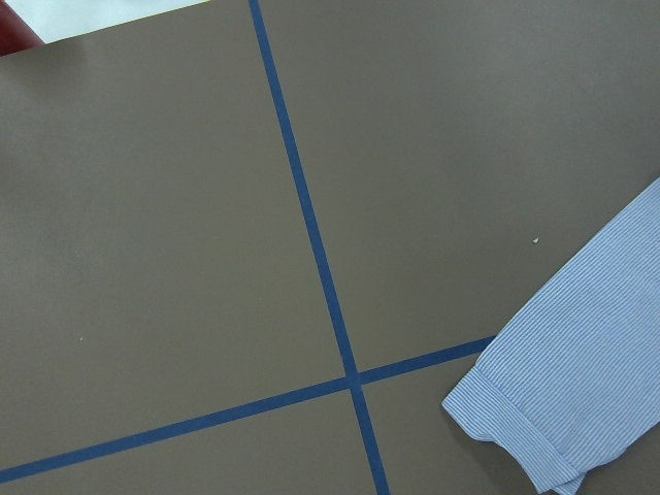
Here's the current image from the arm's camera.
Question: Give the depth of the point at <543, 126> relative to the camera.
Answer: 44.4 cm.

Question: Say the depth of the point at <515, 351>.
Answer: 39.5 cm.

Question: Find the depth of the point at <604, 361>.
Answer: 39.1 cm.

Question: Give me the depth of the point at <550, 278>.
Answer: 41.0 cm.

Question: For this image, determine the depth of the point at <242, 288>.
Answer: 42.0 cm.

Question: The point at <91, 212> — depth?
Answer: 44.2 cm.

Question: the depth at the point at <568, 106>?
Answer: 44.8 cm.

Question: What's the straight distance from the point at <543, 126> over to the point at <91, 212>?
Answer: 42.6 cm.

